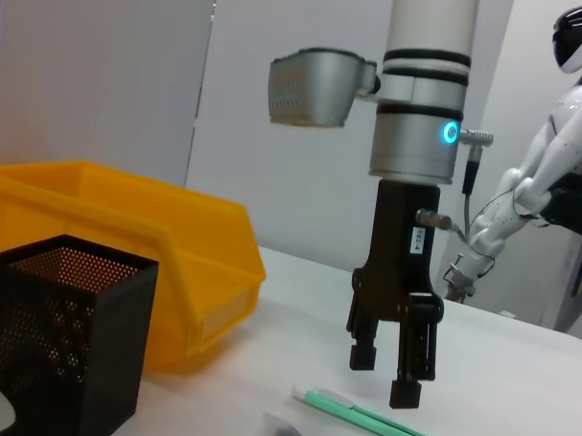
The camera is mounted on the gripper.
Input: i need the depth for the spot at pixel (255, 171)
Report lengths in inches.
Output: 34.0 inches.
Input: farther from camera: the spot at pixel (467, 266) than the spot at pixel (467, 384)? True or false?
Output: True.
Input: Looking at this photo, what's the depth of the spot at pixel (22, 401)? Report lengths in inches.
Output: 12.9 inches.
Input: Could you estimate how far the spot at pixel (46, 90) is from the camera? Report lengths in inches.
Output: 21.8 inches.
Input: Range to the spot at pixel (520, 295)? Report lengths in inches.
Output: 100.2 inches.
